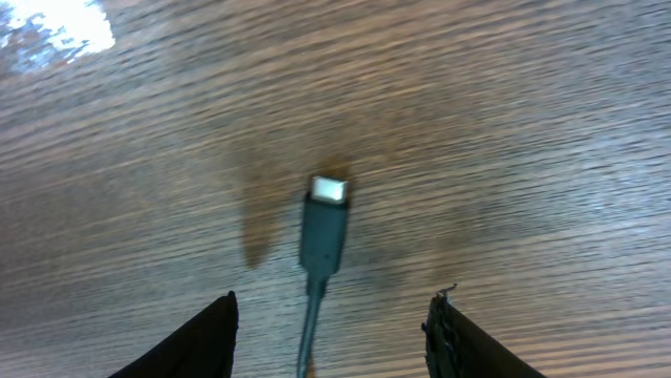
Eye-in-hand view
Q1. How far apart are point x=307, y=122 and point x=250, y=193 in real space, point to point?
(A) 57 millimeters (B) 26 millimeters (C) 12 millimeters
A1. B

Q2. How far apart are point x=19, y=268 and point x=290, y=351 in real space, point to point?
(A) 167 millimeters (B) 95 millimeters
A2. B

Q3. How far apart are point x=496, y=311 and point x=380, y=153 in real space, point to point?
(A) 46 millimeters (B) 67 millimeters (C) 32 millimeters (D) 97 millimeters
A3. B

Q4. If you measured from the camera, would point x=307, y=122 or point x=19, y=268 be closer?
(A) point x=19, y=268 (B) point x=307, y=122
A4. B

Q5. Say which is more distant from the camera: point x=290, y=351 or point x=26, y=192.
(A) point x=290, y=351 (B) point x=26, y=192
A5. A

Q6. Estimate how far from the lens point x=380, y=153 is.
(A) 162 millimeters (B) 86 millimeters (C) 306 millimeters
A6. B

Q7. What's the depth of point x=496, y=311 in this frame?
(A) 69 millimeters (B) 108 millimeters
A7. B

